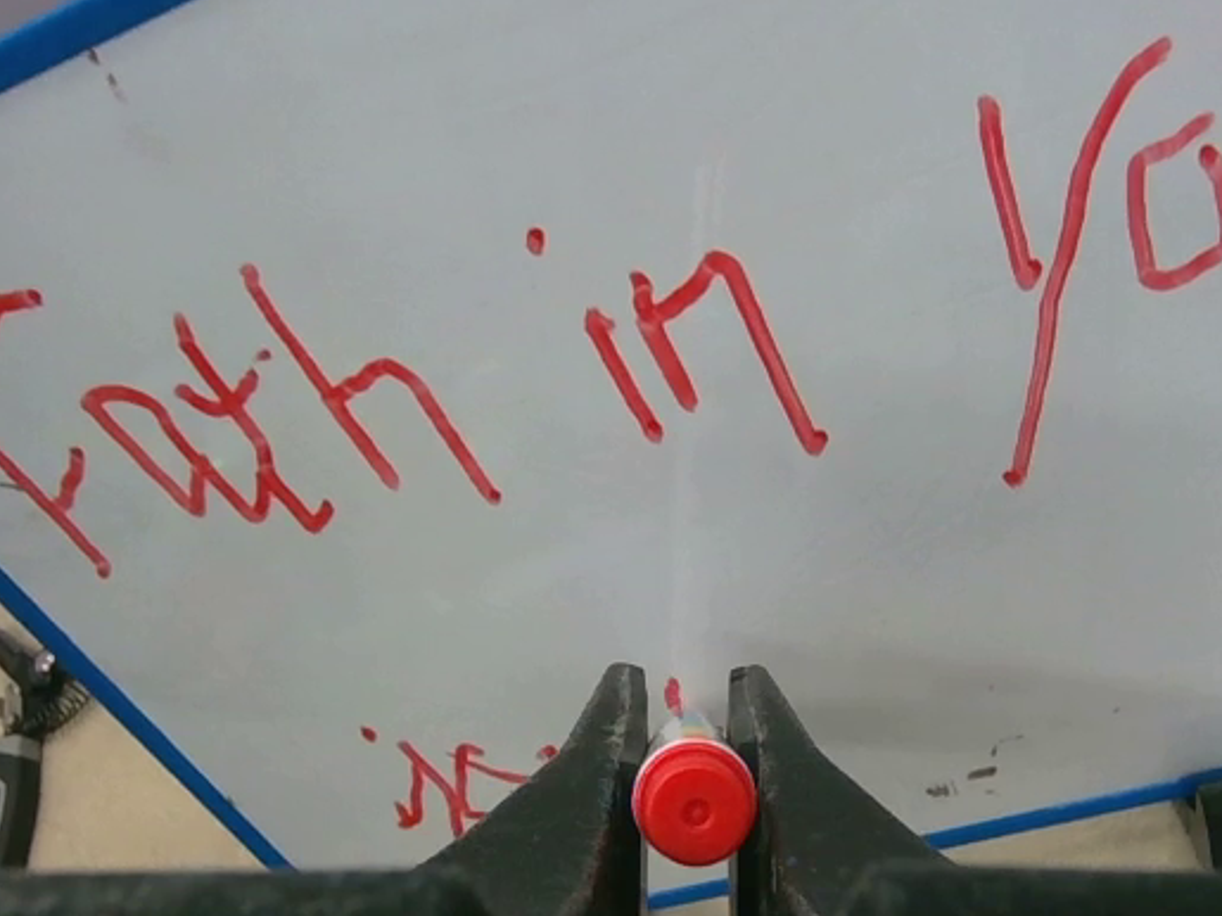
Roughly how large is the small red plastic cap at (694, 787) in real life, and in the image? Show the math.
Physical size ≈ 1.1 cm
Edges: (694, 741), (694, 864)
Size in the image = 864 - 741 = 123 px
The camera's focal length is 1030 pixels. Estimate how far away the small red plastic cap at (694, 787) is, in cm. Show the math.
Distance = focal length × physical size / size in the image = 1030 × 1.1 / 123 = 9.2 cm
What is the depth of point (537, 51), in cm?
13.8
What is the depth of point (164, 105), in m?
0.143
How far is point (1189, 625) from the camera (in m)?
0.195
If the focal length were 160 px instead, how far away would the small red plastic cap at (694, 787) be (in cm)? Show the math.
Distance = focal length × physical size / size in the image = 160 × 1.1 / 123 = 1.4 cm
